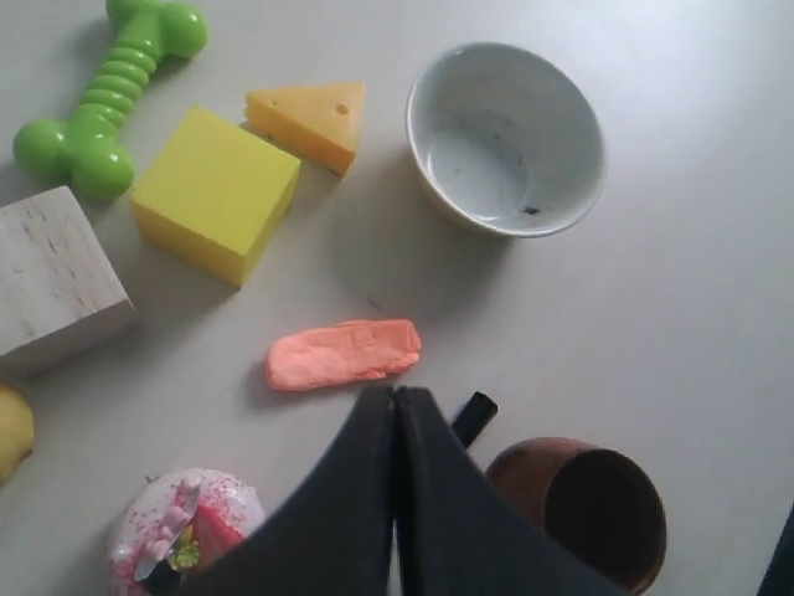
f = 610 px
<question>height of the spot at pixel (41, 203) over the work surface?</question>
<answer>Its height is 6.0 cm.</answer>
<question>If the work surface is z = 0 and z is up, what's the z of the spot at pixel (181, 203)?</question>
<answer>Its height is 5.9 cm.</answer>
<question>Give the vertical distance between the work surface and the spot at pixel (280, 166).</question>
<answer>It's 5.9 cm up.</answer>
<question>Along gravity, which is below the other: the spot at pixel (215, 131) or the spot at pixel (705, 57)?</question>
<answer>The spot at pixel (705, 57) is lower.</answer>
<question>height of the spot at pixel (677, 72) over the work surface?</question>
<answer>Its height is 0.0 cm.</answer>
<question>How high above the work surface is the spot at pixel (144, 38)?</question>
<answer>It's 2.5 cm up.</answer>
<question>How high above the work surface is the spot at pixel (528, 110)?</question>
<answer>Its height is 2.7 cm.</answer>
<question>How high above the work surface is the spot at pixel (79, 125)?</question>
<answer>Its height is 2.7 cm.</answer>
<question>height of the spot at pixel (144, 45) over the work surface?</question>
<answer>Its height is 2.5 cm.</answer>
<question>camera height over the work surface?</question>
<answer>The camera is at 34.2 cm.</answer>
